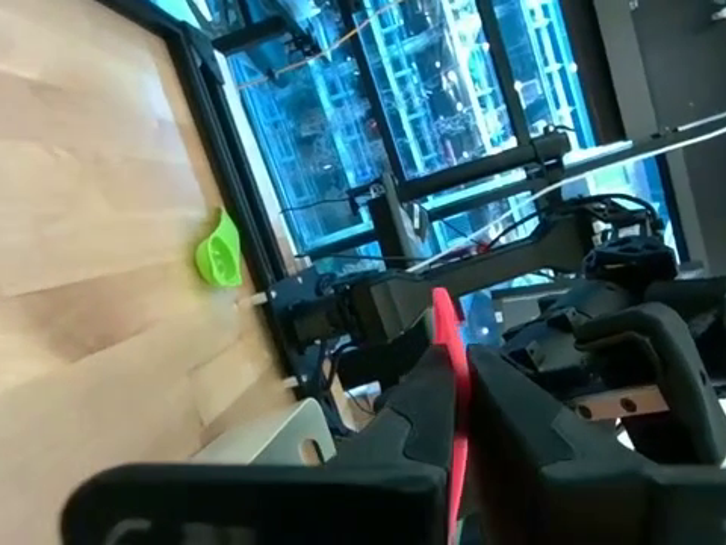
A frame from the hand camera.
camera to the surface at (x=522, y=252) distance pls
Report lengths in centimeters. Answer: Approx. 56.8 cm.
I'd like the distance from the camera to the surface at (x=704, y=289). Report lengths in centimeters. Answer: Approx. 25.3 cm.
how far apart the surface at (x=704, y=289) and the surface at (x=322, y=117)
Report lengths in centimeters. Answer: Approx. 318.4 cm.
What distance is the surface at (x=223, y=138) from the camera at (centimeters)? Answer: Approx. 61.0 cm.
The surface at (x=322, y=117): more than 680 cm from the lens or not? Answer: No.
